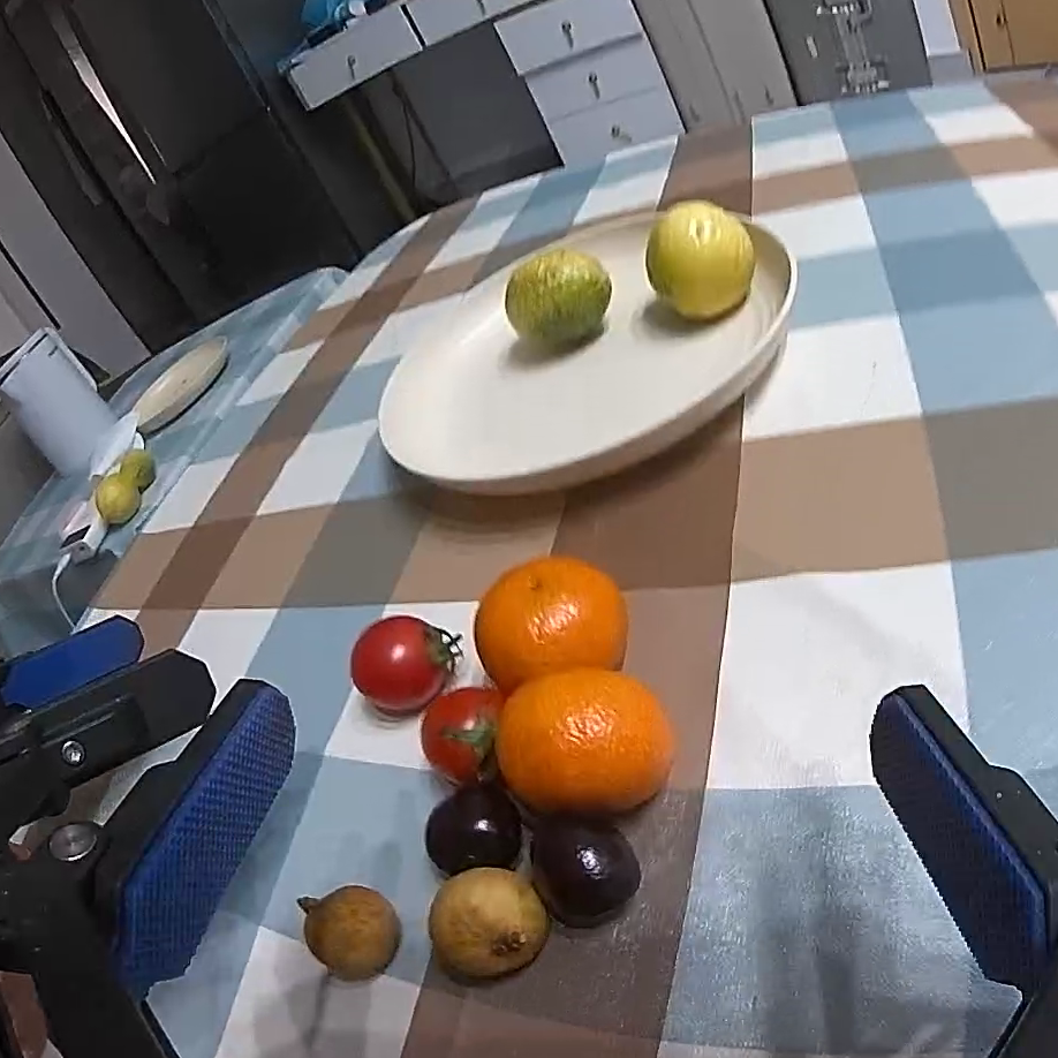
Depth of the yellow fruit near column 115, row 498 from the viewer (centimetres)? Just the number.
=> 66
dist the plate near column 480, row 410 to the yellow fruit near column 115, row 498 (centimetres)? Just the number.
=> 58
width check, the green-yellow fruit near column 697, row 259 vs 3 centimeters: is it wider
=> yes
between the green-yellow fruit near column 697, row 259 and the plate near column 480, row 410 which is further from camera
=> plate
